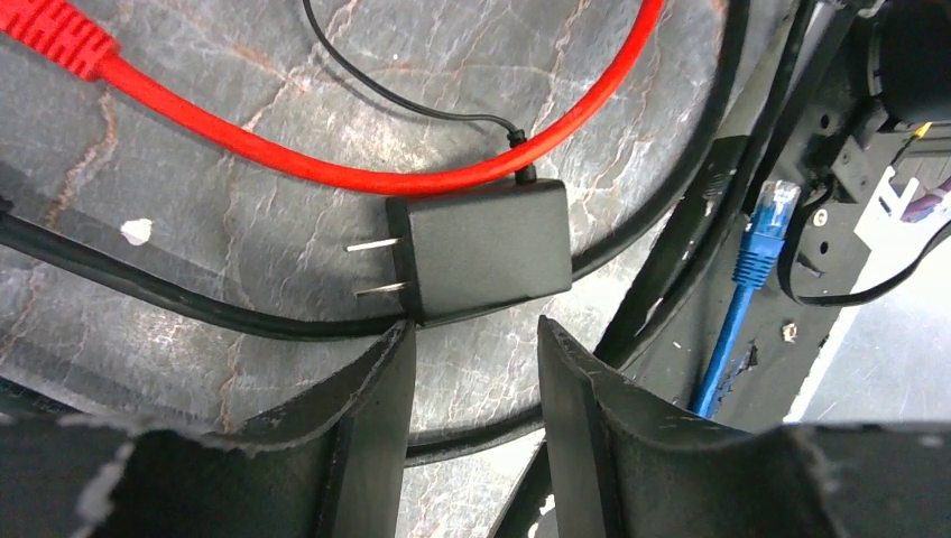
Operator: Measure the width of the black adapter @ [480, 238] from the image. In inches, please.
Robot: Around 1.3 inches
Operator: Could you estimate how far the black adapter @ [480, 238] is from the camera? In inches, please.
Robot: Around 5.3 inches
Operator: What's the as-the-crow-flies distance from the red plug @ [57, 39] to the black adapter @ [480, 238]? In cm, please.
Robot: Around 10.2 centimetres
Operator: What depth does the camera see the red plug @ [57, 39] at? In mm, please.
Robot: Around 100 millimetres
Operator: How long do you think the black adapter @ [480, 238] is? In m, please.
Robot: Around 0.052 metres
